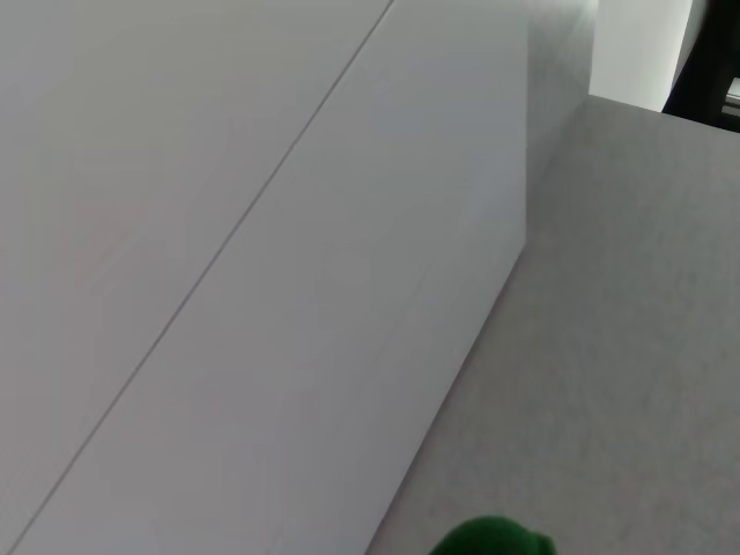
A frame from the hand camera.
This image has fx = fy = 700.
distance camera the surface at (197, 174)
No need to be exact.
443 mm
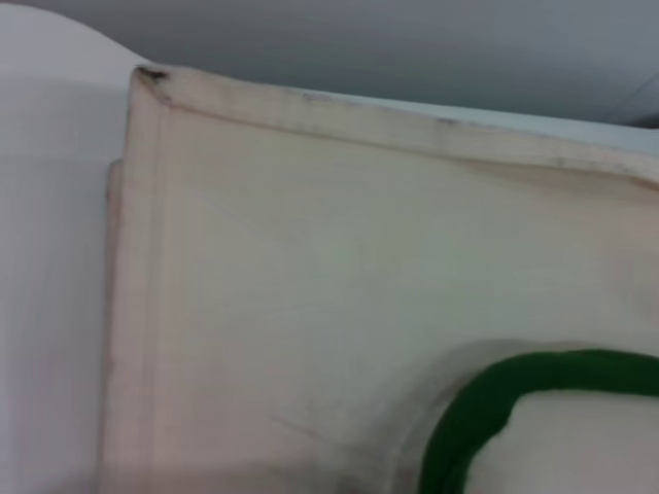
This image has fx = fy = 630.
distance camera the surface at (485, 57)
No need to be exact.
449 mm
